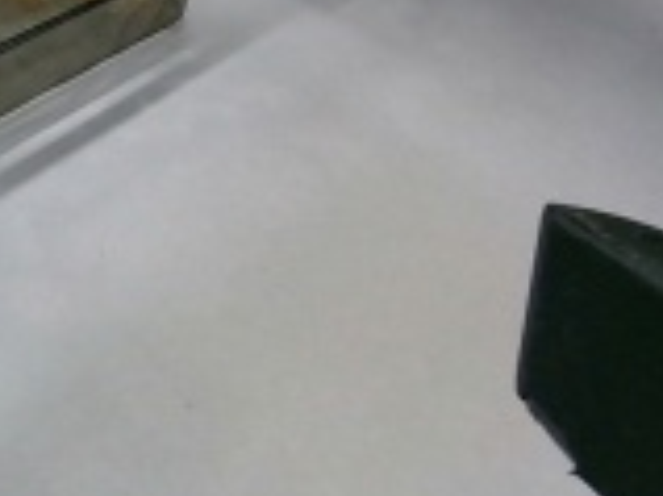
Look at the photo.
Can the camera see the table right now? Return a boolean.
True
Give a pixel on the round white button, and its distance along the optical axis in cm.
No round white button visible.
